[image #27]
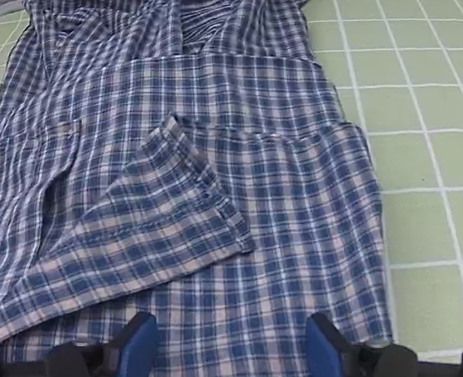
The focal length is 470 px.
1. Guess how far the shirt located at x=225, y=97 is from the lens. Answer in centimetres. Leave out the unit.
26.1
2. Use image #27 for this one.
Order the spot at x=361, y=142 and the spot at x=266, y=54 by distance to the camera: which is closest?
spot at x=361, y=142
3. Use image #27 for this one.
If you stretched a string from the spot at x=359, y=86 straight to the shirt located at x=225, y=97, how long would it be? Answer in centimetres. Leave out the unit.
10.5
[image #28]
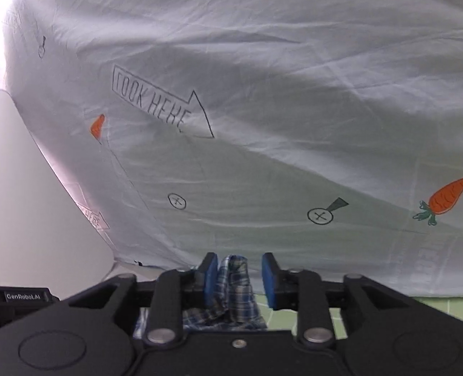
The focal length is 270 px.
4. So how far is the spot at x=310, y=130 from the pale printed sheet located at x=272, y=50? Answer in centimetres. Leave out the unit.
7.6
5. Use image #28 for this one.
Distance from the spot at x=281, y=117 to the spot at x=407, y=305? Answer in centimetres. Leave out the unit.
19.2
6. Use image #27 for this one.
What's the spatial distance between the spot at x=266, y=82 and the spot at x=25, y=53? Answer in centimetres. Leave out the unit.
22.3
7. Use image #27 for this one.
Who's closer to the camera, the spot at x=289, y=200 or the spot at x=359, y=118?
spot at x=289, y=200
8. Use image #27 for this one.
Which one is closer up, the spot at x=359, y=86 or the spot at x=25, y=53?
spot at x=359, y=86
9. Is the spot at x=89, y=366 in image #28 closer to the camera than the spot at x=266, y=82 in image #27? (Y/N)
Y
